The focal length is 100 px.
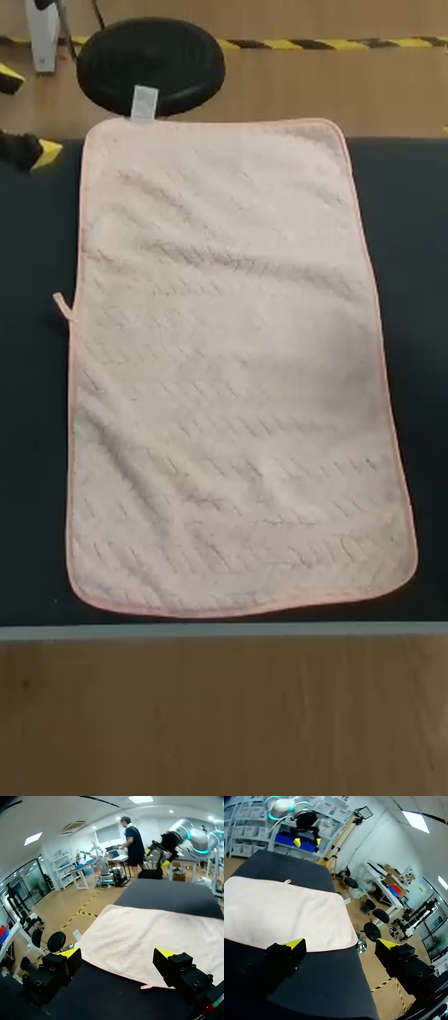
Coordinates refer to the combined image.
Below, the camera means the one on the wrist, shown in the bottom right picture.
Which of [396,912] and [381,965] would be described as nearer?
[381,965]

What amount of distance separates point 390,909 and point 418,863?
3023 mm

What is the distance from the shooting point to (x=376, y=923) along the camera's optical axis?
1.69 metres

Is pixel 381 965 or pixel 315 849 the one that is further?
pixel 315 849

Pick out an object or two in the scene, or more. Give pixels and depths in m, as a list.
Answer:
- towel [275,913]: 0.332 m

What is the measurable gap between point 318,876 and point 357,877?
2.11 m

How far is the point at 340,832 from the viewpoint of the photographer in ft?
5.09

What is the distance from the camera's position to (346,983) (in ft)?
0.92

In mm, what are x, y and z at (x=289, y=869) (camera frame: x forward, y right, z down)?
(559, -308, -250)

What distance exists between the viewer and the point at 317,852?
1726mm

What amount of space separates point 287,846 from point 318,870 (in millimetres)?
1330

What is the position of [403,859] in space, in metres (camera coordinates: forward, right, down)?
(2.336, 2.172, -1.577)

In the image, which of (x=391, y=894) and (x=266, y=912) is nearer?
(x=266, y=912)

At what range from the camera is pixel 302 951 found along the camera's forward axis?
0.09 m

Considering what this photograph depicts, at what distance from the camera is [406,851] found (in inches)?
82.94

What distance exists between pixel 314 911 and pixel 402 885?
8.710ft

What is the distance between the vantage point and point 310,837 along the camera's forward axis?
1.56 m

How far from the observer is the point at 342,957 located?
1.165 ft
